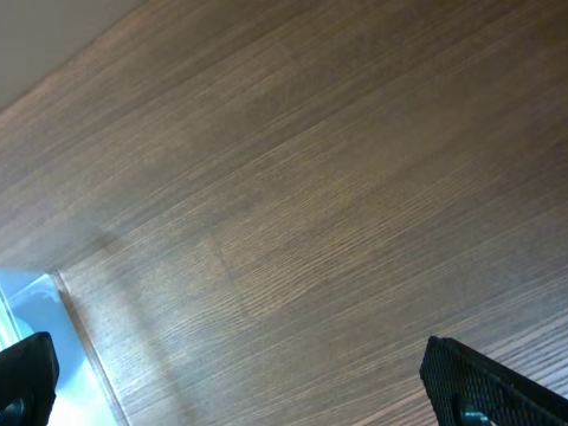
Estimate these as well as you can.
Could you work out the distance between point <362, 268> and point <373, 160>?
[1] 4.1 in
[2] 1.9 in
1
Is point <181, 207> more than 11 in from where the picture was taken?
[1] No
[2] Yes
2
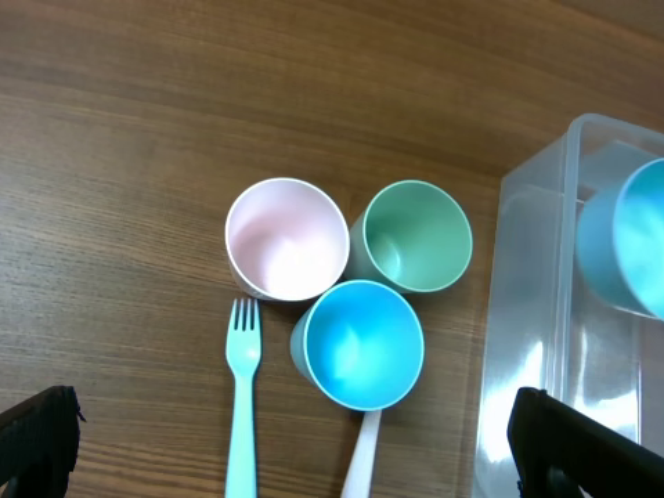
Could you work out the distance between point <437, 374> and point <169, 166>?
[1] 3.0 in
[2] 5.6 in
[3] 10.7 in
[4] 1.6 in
3
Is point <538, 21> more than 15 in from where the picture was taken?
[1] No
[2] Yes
2
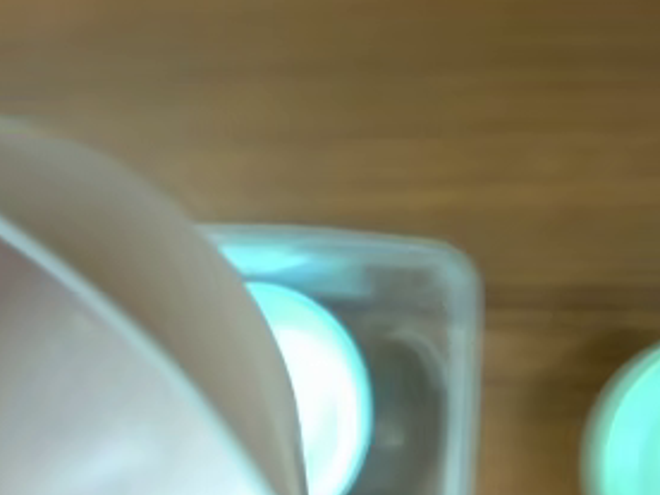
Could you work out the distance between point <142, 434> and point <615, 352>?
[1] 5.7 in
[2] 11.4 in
2
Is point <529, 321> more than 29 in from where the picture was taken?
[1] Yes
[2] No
2
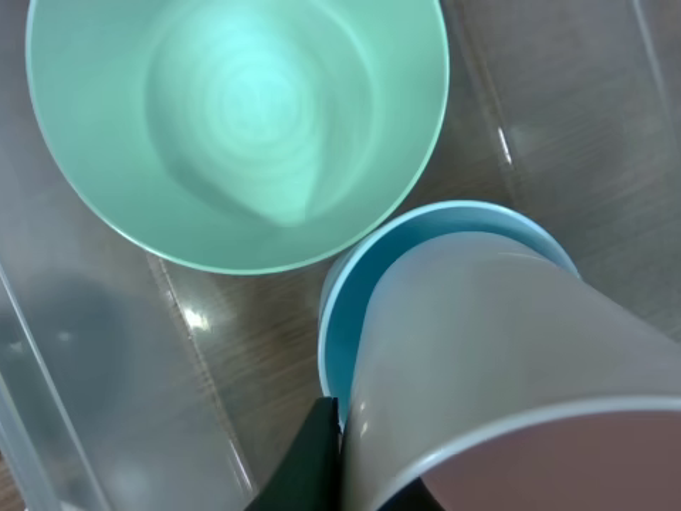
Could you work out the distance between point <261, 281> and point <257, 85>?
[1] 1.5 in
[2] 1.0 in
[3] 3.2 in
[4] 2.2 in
3
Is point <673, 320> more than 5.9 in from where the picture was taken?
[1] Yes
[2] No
1
